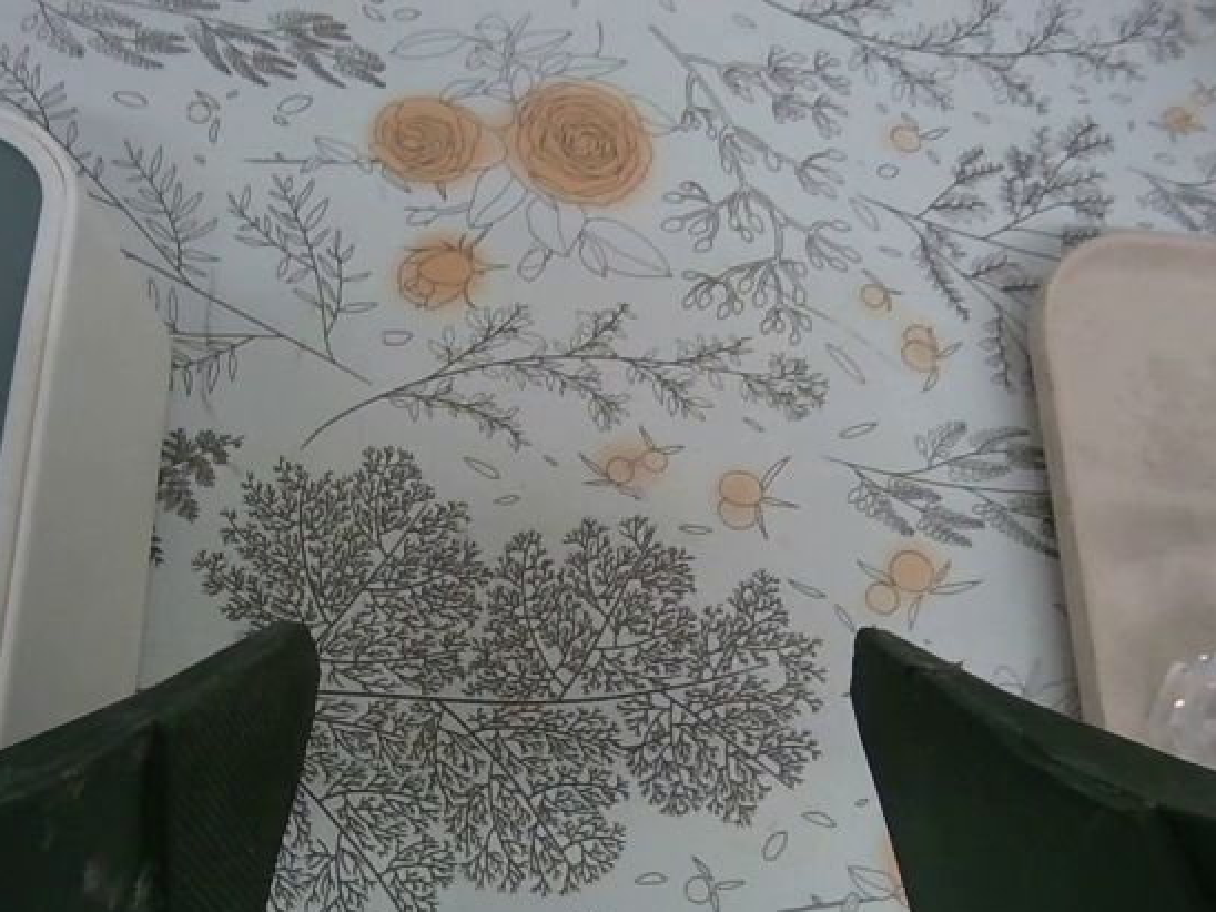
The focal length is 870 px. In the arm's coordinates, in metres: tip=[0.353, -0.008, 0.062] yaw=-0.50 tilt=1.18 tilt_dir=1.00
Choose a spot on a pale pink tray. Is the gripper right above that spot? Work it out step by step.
Pale pink tray: pixel (1161, 333)
Where the gripper would land: (545, 683)
Offset right in the image: about 0.174 m
Offset up in the image: about 0.101 m
Image right, in the arm's axes = (cos(yaw), sin(yaw)) = (cos(-0.50), sin(-0.50)) = (0.878, -0.479)
Image up, in the arm's axes = (-sin(yaw), cos(yaw)) = (0.479, 0.878)
Move = offset right * image right + offset up * image up = 0.174 * (0.878, -0.479) + 0.101 * (0.479, 0.878) = (0.201, 0.005) m
Goal = tip + move = (0.353, -0.008) + (0.201, 0.005) = (0.554, -0.003) m
Distance to move = sqrt(0.201^2 + 0.005^2) = 0.201 m
Lined up (within 0.02 m)? 0.201 >= 0.02, so no
